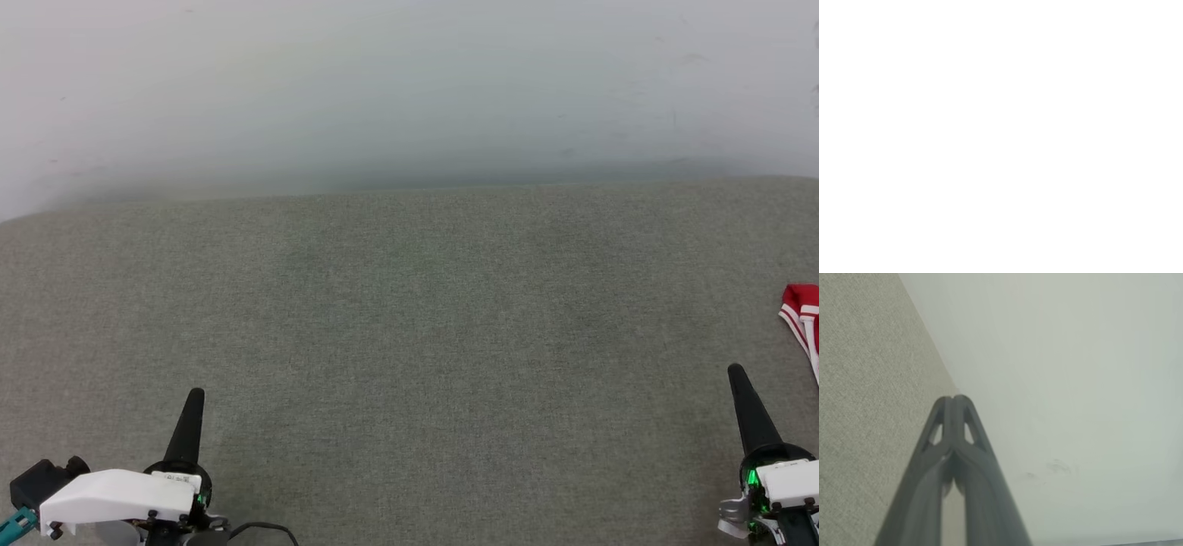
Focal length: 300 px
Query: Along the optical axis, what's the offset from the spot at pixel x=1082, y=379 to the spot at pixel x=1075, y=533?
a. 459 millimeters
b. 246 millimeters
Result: a. 459 millimeters
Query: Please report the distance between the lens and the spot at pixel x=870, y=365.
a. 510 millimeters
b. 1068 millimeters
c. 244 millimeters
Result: c. 244 millimeters
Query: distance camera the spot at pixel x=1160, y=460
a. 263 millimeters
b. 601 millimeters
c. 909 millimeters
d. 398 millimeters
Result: c. 909 millimeters
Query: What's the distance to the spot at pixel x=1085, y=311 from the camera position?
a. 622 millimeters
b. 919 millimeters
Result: a. 622 millimeters
